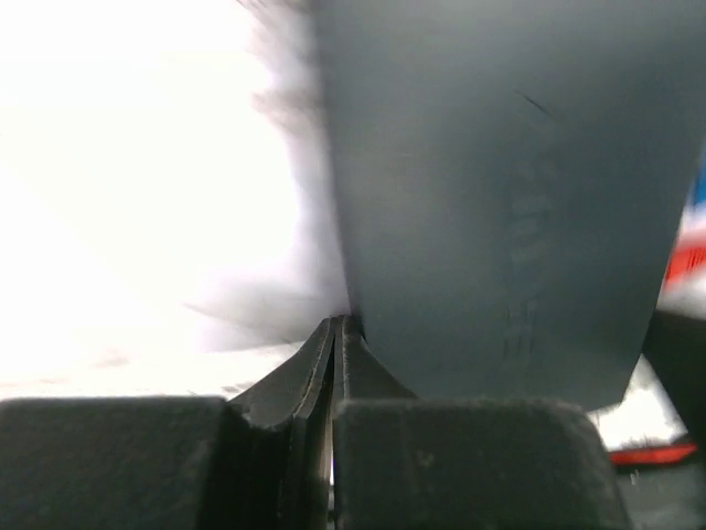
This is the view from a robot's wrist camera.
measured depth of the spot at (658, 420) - 23.6 centimeters
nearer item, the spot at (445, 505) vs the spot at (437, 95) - the spot at (445, 505)
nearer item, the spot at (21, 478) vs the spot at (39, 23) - the spot at (21, 478)
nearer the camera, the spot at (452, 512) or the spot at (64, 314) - the spot at (452, 512)
